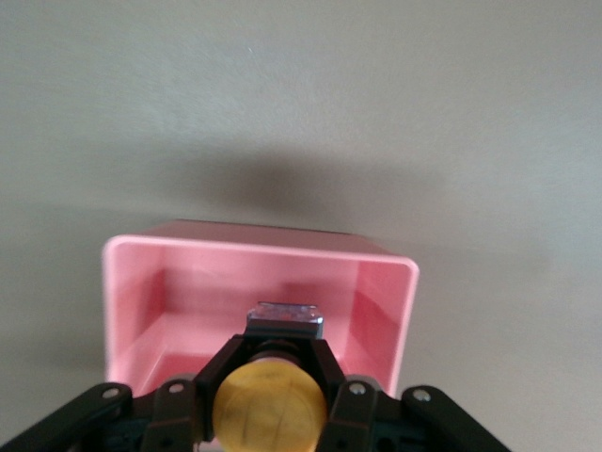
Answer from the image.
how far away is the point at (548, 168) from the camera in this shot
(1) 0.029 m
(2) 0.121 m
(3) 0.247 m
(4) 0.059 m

(3) 0.247 m

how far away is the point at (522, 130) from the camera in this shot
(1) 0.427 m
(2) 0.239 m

(2) 0.239 m

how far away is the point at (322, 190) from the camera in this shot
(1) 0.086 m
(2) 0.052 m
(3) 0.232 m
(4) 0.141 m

(3) 0.232 m

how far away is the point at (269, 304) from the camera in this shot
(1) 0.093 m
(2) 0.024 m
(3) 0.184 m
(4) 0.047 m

(3) 0.184 m

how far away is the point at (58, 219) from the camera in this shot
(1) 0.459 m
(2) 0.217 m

(2) 0.217 m

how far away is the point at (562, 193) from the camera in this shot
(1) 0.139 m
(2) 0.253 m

(2) 0.253 m

